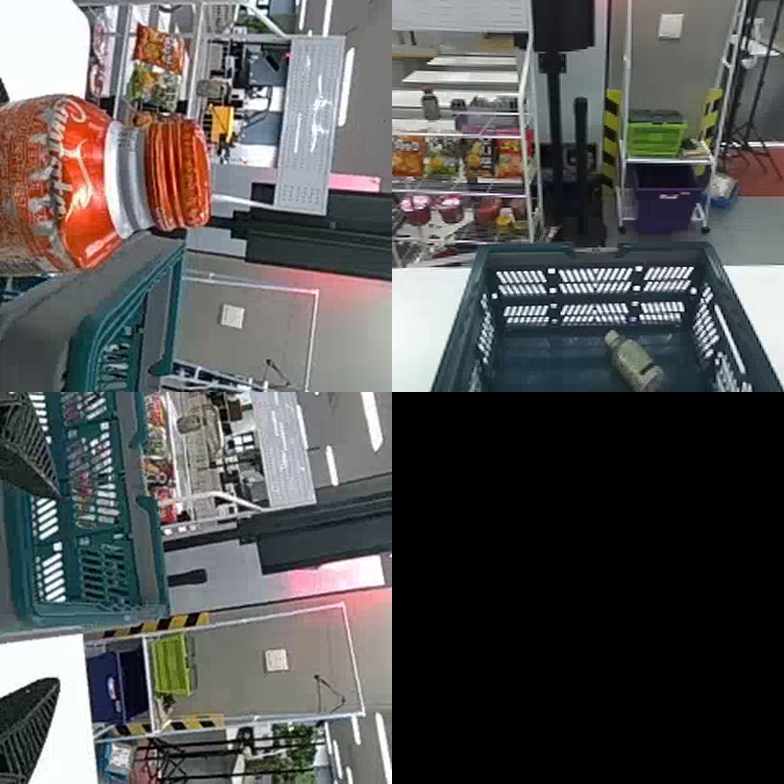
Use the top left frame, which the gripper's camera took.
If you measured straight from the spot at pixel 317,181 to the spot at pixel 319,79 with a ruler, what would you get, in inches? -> 15.7 inches
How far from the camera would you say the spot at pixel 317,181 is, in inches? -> 57.0 inches
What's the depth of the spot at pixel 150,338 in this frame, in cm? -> 44.6 centimeters
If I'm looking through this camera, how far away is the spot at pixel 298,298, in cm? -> 216.7 centimeters
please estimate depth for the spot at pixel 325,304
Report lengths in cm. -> 215.0 centimeters
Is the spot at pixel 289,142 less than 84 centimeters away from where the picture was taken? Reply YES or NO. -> NO
